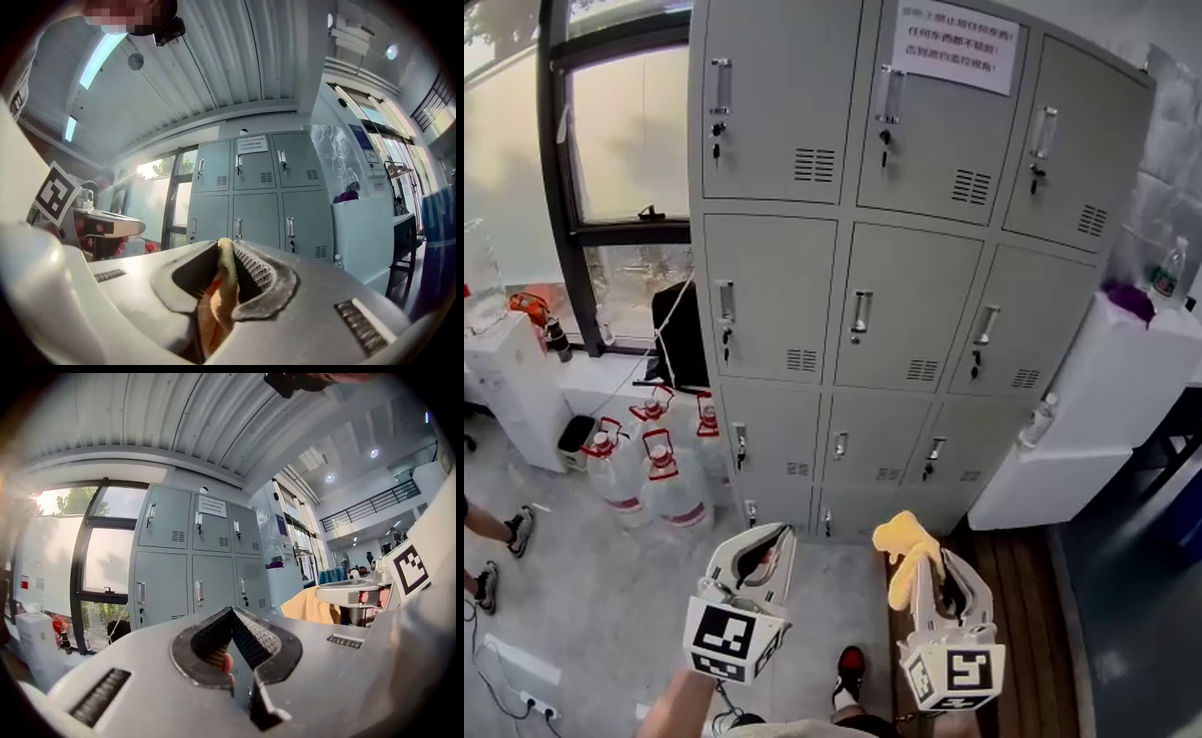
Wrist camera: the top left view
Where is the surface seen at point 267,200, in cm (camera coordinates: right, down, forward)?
(22.8, 8.7, 59.3)

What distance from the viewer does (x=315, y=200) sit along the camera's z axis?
0.510 meters

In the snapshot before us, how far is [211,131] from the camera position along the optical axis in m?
1.660

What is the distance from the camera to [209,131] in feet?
5.450

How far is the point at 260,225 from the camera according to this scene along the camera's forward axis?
0.557m

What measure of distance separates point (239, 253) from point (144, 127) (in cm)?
271.0

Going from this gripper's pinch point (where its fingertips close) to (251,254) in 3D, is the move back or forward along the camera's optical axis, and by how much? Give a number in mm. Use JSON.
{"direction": "back", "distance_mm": 28}

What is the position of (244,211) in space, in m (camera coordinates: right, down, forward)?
(0.099, 0.150, 0.610)

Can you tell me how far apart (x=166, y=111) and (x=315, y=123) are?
92.87 inches

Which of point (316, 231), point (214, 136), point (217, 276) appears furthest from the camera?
point (214, 136)

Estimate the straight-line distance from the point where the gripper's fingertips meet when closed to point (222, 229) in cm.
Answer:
54.4

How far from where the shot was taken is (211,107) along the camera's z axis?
150.2cm

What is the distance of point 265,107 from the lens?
1303mm

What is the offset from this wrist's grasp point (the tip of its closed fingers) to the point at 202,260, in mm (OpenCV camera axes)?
(-14, 10, -28)

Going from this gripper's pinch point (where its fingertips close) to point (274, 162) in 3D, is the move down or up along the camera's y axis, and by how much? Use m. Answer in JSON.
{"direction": "up", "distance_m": 0.205}

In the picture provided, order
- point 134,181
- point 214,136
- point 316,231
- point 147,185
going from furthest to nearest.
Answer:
1. point 134,181
2. point 147,185
3. point 214,136
4. point 316,231

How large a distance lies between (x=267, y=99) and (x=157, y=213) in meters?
2.642

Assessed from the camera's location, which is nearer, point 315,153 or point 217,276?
point 217,276

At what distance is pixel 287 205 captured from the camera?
552mm

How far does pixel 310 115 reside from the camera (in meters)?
1.209

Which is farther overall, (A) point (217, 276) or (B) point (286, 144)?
(B) point (286, 144)

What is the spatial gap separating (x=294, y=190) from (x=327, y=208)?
225 mm

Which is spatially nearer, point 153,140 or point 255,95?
point 255,95

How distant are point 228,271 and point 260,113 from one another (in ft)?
6.142

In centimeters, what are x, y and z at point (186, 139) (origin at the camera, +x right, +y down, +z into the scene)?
(-75.1, -83.8, 179.4)

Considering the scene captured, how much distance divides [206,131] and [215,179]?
126.8 centimetres

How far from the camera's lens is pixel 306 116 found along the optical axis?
1220 mm
